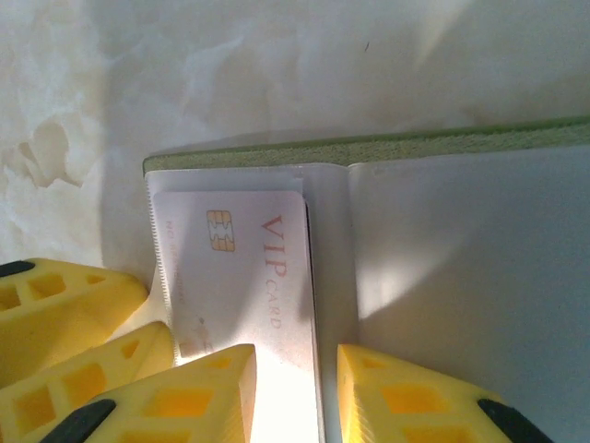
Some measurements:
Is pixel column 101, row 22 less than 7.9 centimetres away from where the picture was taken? No
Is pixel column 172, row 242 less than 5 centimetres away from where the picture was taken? No
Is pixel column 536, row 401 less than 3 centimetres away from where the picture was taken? No
